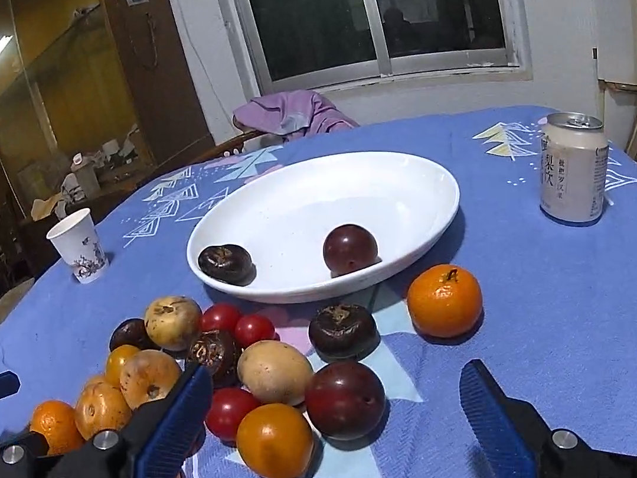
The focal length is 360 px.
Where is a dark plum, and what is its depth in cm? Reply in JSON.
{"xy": [346, 400], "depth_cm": 15.9}
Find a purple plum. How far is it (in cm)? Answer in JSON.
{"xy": [350, 250], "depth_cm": 25.4}
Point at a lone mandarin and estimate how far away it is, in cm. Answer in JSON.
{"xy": [445, 301], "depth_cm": 19.8}
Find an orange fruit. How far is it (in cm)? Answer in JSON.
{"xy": [275, 443], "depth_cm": 14.9}
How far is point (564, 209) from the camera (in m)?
0.270
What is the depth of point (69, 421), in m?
0.177
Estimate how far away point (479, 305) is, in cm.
20.1
